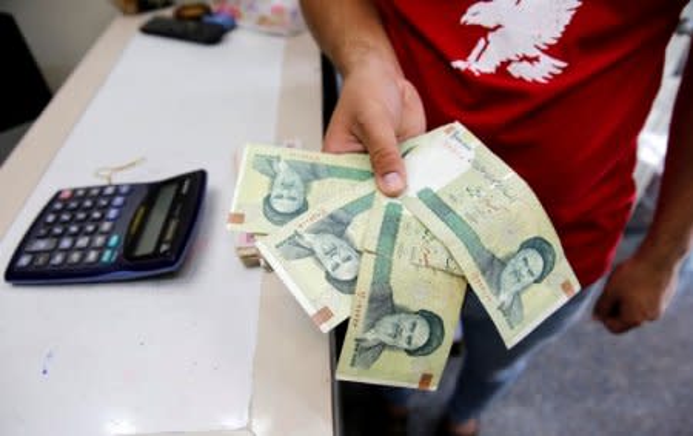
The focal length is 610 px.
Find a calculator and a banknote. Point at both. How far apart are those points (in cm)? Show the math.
Calculator: pixel (110, 233), depth: about 47.2 cm
Banknote: pixel (490, 228), depth: about 42.6 cm
Gap across the image: about 28.6 cm
Depth gap = 47.2 - 42.6 = 4.6 cm
Distance = sqrt(gap across the image^2 + depth gap^2) = sqrt(28.6^2 + 4.6^2) = 29.0 cm
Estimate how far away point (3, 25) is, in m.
0.68
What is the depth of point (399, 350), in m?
0.41
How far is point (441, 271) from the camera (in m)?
0.41
